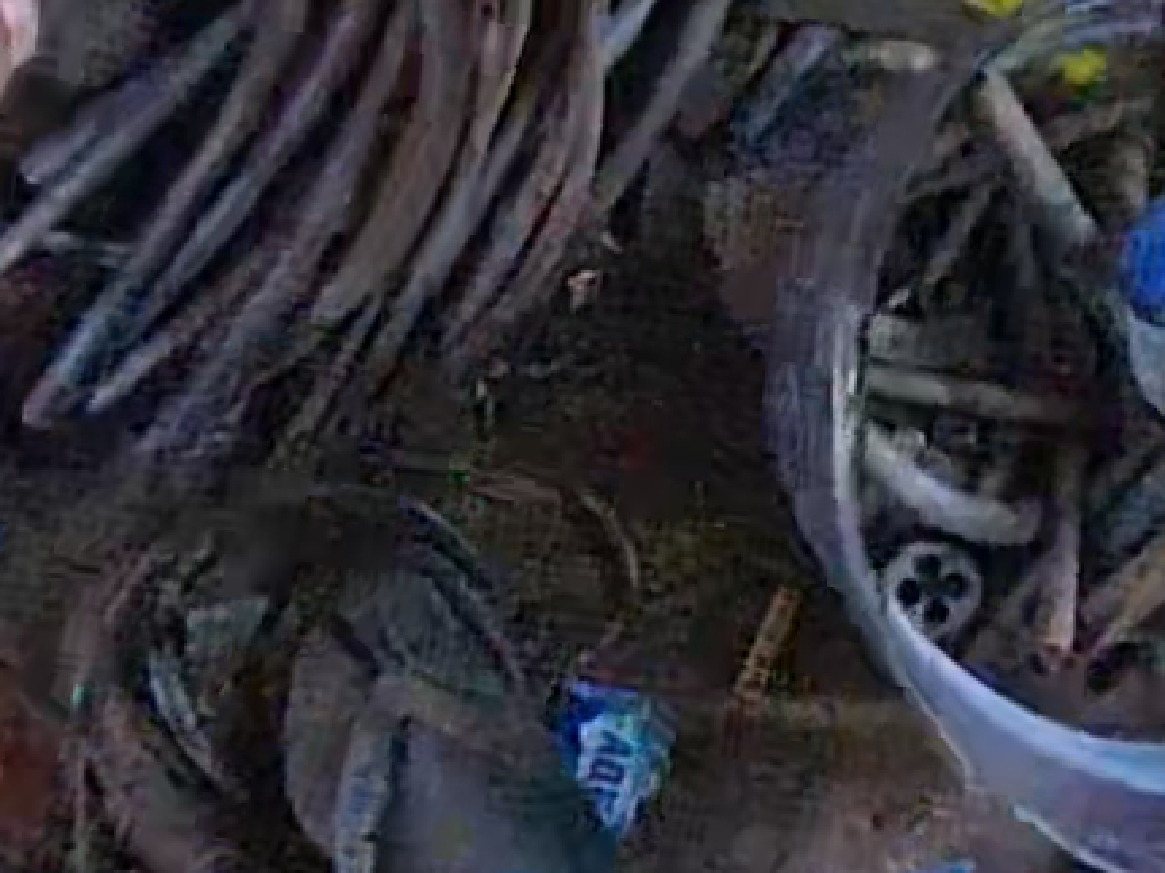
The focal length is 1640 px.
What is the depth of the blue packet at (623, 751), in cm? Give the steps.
Opposite edges: (617, 686), (617, 840)
True size ≈ 6.3 cm
Size in the image = 840 − 686 = 154 px
Distance from the camera = focal length × true size / size in the image = 1640 × 6.3 / 154 = 67.1 cm
